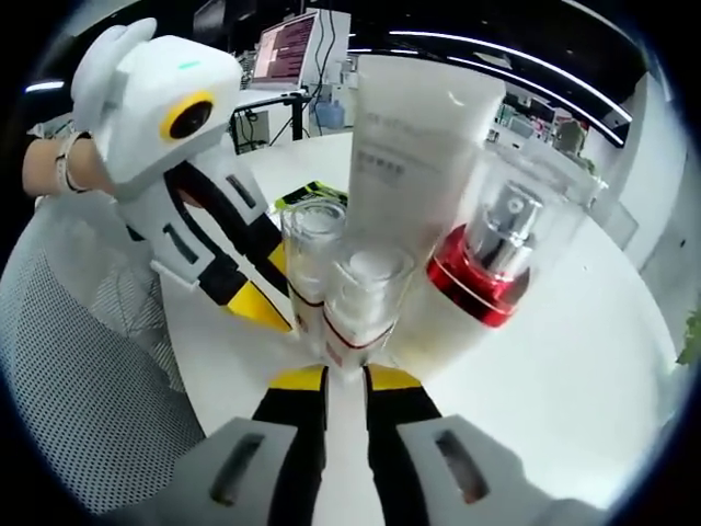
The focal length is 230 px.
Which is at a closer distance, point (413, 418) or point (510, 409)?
point (413, 418)

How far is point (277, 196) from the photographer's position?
325 mm

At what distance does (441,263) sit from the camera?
0.240ft

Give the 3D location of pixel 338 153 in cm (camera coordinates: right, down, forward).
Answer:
(-2.1, -23.7, 46.4)

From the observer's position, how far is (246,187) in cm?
13.1

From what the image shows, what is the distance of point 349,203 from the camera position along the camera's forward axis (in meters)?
0.107

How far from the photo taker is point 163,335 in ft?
0.537

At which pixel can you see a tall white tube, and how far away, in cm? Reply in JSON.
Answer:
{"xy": [411, 163], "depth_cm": 7.5}

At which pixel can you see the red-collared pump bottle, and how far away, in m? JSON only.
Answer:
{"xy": [500, 258], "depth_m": 0.059}

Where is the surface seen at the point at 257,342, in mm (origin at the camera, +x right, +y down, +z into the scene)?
(-75, 66, 173)

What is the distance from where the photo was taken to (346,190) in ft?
1.149

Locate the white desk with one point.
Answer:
(570,362)

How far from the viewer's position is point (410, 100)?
6.3 cm

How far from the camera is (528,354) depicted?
0.565ft

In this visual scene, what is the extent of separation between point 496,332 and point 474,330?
0.170 metres

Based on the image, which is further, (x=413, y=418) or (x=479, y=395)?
(x=479, y=395)

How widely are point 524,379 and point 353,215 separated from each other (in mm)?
221

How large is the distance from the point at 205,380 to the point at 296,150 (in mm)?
474

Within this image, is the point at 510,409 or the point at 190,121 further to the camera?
the point at 510,409

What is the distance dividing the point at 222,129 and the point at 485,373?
27.0 cm
